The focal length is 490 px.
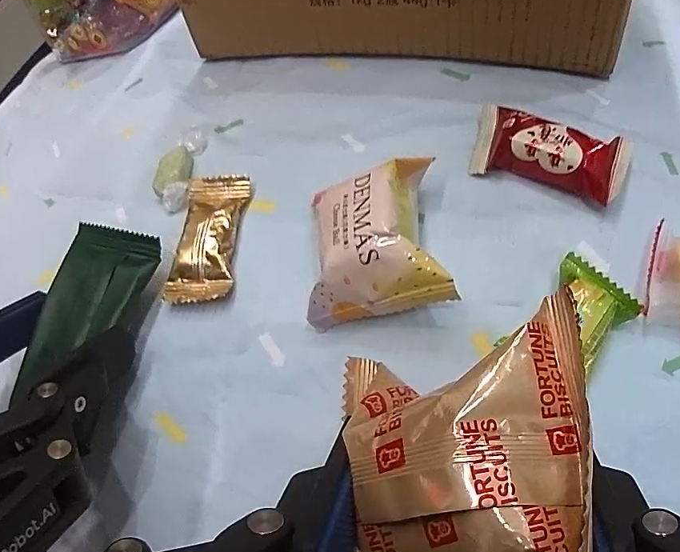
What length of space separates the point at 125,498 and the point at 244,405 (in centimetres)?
5.9

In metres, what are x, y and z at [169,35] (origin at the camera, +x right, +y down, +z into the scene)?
(-0.132, -0.169, 0.311)

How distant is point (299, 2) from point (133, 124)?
0.117m

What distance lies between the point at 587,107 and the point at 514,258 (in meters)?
0.093

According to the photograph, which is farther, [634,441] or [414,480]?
[634,441]

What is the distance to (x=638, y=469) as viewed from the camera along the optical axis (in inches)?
4.64

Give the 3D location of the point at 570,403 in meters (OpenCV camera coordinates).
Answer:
(0.040, 0.023, 0.079)

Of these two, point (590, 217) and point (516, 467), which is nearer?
point (516, 467)

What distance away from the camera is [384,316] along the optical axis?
16.5 centimetres

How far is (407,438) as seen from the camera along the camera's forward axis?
0.085 metres

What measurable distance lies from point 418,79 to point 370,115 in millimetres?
33

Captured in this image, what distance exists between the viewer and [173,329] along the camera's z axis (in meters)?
0.183

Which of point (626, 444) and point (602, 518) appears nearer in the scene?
point (602, 518)

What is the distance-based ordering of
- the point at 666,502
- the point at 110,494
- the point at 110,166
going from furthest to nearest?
1. the point at 110,166
2. the point at 110,494
3. the point at 666,502

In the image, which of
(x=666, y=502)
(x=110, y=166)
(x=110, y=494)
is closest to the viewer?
(x=666, y=502)

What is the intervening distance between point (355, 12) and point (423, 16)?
3.4 cm

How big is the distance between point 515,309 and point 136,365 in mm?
142

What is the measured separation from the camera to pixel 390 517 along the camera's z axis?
0.082m

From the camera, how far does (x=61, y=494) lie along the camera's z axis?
99 mm

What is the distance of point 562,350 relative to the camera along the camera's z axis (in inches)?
3.30

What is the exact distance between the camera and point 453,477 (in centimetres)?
7.6

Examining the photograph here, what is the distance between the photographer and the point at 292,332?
0.170 m

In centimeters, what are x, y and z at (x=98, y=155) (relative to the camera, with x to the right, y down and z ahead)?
(-14.4, -6.8, 25.6)
